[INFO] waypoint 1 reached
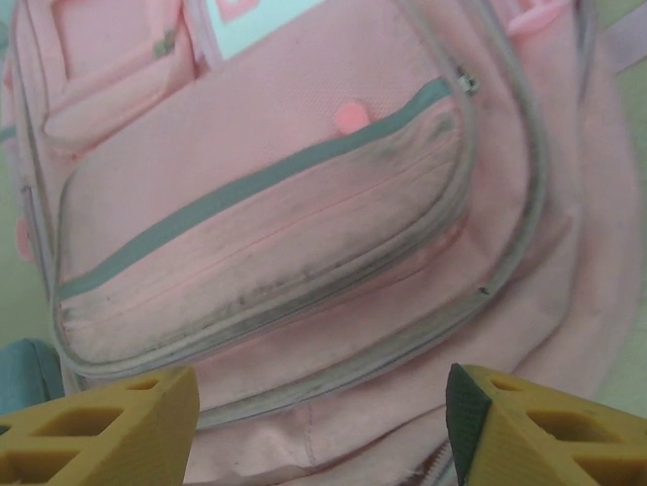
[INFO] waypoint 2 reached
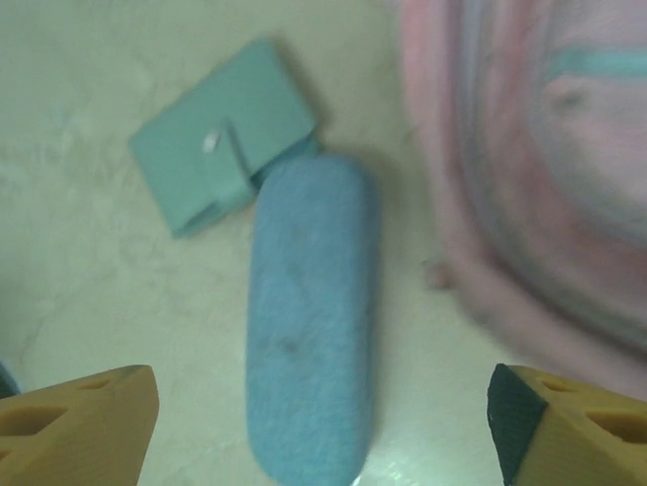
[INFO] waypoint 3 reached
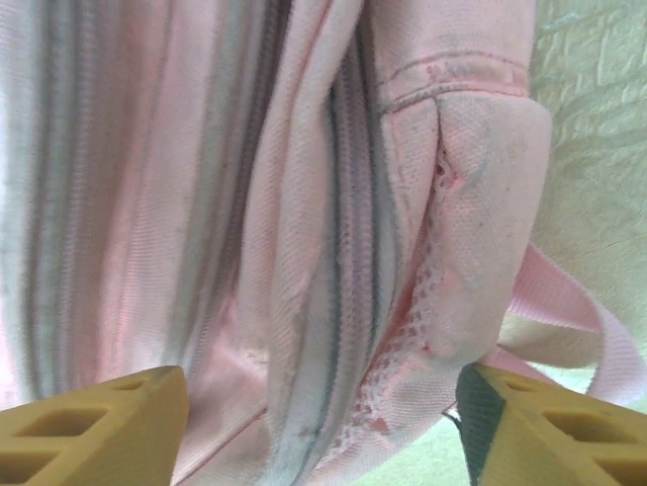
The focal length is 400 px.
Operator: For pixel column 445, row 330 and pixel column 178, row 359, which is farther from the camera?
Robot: pixel column 178, row 359
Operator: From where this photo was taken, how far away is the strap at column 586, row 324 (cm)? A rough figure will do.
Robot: approx. 11 centimetres
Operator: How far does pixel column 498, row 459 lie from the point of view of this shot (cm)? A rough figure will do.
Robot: approx. 7 centimetres
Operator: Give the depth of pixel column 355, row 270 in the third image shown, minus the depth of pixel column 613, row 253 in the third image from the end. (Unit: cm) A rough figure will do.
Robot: -9 centimetres
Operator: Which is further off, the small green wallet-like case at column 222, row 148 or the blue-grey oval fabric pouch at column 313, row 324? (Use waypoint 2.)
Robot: the small green wallet-like case
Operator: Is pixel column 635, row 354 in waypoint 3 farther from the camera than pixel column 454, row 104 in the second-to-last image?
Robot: nope
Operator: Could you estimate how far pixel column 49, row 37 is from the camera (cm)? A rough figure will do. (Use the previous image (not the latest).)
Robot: approx. 31 centimetres
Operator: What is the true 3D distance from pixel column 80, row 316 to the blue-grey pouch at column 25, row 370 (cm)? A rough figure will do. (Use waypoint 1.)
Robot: approx. 13 centimetres
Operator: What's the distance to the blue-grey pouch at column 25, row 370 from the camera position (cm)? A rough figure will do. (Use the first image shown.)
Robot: approx. 28 centimetres
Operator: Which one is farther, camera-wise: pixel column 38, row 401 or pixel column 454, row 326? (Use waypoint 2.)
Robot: pixel column 454, row 326
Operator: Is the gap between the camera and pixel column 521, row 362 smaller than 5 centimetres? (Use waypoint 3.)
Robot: nope
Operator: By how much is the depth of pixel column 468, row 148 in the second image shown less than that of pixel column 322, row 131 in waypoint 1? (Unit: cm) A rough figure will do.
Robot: 4 centimetres
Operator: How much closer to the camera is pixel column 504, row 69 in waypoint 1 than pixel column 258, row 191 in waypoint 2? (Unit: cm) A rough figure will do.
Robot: 4 centimetres
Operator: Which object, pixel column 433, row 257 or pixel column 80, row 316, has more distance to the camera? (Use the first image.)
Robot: pixel column 80, row 316
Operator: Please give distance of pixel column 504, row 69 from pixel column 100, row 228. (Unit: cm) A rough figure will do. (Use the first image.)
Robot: approx. 22 centimetres
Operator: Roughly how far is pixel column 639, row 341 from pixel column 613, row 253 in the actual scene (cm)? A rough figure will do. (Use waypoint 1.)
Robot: approx. 4 centimetres
